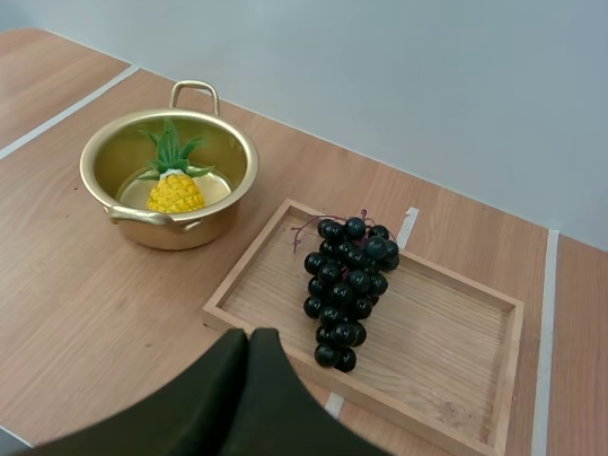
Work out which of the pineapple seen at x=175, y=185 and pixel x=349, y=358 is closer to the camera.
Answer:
Pixel x=349, y=358
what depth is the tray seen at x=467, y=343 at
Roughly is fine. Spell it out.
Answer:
Forty centimetres
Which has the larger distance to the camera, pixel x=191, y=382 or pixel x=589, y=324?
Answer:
Pixel x=589, y=324
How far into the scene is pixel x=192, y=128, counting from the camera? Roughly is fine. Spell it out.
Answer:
Forty-seven centimetres
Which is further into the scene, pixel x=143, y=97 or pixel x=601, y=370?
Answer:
Pixel x=143, y=97
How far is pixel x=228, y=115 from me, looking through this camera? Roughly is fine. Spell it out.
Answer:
Sixty centimetres
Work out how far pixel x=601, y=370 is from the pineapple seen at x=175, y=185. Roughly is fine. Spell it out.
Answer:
Forty-four centimetres
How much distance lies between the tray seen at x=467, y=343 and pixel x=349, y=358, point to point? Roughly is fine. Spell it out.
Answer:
Twelve centimetres
